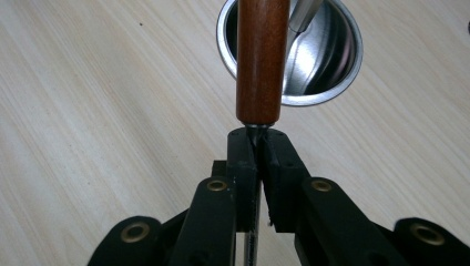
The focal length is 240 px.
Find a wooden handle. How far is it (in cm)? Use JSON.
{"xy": [261, 54], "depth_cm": 8.3}
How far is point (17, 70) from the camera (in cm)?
20.5
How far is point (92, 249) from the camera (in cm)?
17.9
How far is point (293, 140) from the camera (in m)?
0.216
